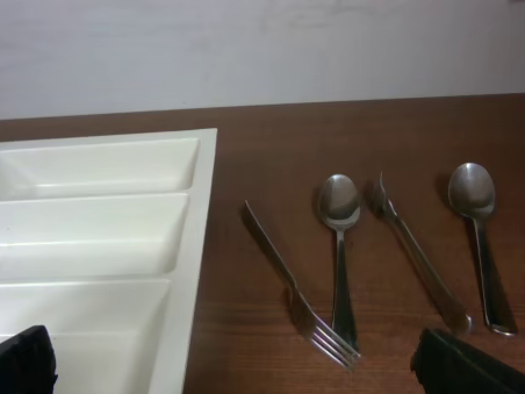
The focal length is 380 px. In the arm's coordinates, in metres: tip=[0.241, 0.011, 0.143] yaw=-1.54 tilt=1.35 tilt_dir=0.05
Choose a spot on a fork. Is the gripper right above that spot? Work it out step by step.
Fork: pixel (292, 283)
Spot straight below the gripper: below the picture
Error right in the picture: about 0.036 m
Error up in the picture: about 0.154 m
Picture right, in the arm's axes = (cos(yaw), sin(yaw)) = (cos(-1.54), sin(-1.54)) = (0.031, -1.000)
Picture up, in the arm's axes = (-sin(yaw), cos(yaw)) = (1.000, 0.031)
Move = error right * picture right + error up * picture up = 0.036 * (0.031, -1.000) + 0.154 * (1.000, 0.031) = (0.155, -0.031) m
Goal = tip + move = (0.241, 0.011) + (0.155, -0.031) = (0.396, -0.020) m
Distance to move = sqrt(0.155^2 + (-0.031)^2) = 0.158 m
Lined up (within 0.02 m)? 0.158 >= 0.02, so no
